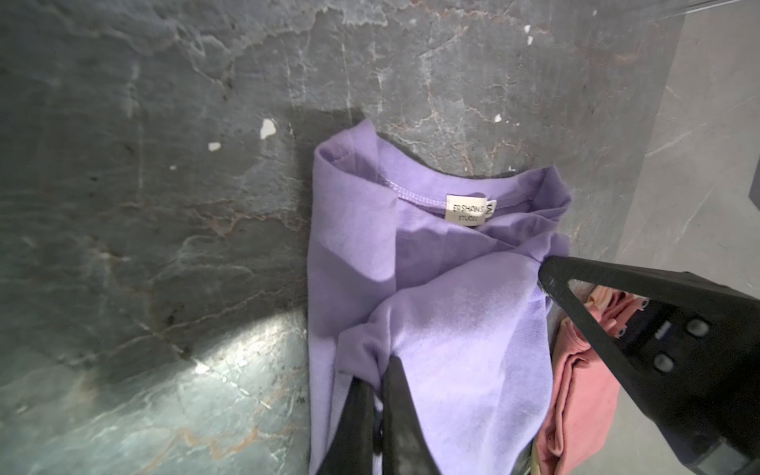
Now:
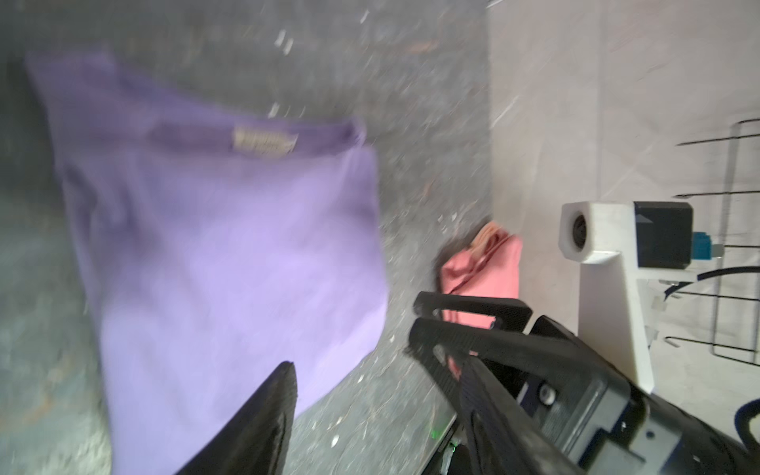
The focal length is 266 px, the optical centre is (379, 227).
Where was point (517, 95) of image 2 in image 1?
[690, 131]
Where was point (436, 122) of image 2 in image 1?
[608, 151]
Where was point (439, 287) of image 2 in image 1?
[553, 340]
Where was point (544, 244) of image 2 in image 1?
hidden
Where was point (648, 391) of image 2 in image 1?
moved
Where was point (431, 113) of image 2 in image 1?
[608, 139]
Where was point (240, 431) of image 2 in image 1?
on the gripper
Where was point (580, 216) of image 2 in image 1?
moved
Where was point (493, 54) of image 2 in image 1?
[669, 74]
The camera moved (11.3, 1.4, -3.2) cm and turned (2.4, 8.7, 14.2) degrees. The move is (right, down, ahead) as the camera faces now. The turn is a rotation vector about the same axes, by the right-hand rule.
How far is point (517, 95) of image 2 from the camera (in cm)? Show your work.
Same point in image 1: (690, 131)
Lens distortion: small, but non-square pixels can throw off triangulation
Depth: about 56.1 cm
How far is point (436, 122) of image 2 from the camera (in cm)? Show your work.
Same point in image 1: (608, 151)
Lens distortion: small
With the camera's turn undone = (608, 151) rotated by (-2.4, -8.7, -14.2) degrees = (523, 127)
Parallax in x = 523 - 436 = 87 px
Pixels from centre = 523 - 379 = 144 px
Depth = (focal length * move right - pixels from centre * move ahead) / parallax = (266 * 11.3 - 144 * (-3.2)) / 87 = (3005.8 - (-460.8)) / 87 = 3466.6 / 87 = 39.8 cm
